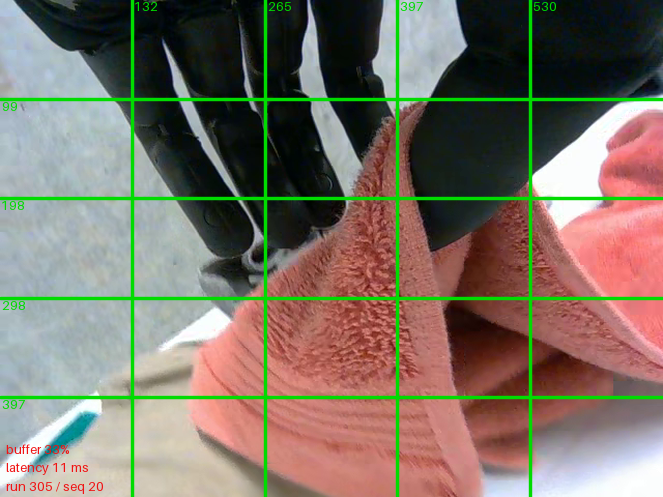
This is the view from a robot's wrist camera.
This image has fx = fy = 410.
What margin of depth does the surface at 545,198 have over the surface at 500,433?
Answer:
19.7 centimetres.
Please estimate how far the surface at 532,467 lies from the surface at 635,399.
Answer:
6.5 centimetres.
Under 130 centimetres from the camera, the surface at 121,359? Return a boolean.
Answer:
True
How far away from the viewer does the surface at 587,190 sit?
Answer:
38.3 centimetres.
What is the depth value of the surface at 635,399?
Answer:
20.8 centimetres.
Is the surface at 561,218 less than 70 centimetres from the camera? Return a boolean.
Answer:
True
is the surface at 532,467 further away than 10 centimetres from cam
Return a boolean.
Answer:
True
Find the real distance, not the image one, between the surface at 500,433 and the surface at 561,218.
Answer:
23.0 centimetres.
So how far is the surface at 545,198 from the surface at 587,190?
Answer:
3.8 centimetres.
